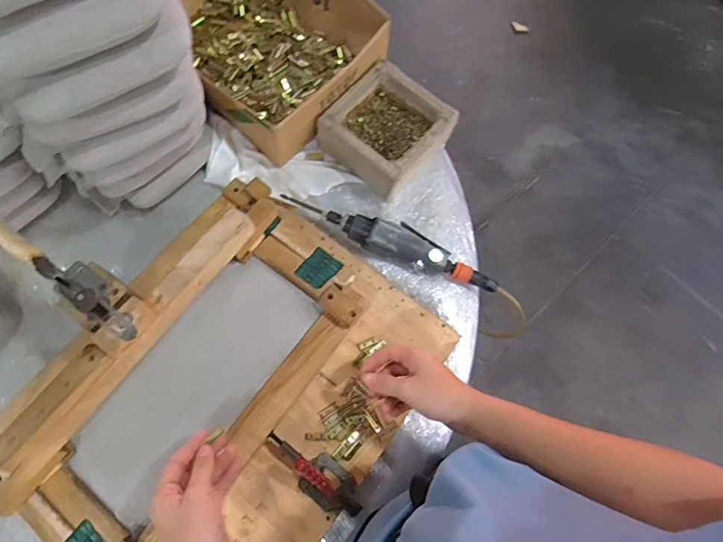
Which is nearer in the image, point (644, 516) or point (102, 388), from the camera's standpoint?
point (644, 516)

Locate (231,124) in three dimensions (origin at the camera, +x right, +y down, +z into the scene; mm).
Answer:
(-221, -249, 753)

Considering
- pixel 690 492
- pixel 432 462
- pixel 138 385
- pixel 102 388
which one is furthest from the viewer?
pixel 432 462

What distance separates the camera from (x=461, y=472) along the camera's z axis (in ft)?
1.389

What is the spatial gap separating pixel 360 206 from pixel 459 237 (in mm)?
177

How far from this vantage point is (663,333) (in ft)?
5.201

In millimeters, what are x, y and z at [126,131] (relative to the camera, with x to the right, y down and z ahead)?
(-287, -170, 534)

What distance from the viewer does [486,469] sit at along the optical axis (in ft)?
1.432

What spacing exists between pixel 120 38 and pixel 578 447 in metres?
0.593

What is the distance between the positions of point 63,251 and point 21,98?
33.5 cm

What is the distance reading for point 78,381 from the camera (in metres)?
0.497

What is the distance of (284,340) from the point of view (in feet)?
2.054

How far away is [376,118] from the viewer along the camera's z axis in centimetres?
80.3

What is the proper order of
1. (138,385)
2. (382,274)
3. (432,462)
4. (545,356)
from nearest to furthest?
1. (138,385)
2. (432,462)
3. (382,274)
4. (545,356)

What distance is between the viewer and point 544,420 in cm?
47.4

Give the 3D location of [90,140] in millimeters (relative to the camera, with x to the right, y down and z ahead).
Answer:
(-322, -155, 517)

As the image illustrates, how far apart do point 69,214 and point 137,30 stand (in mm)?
423

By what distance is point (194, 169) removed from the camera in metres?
0.739

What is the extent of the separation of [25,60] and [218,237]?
0.273 m

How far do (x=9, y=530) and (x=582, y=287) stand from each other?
5.333 ft

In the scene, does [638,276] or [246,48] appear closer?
[246,48]

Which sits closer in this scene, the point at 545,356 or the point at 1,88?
the point at 1,88

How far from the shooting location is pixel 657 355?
1.545 meters
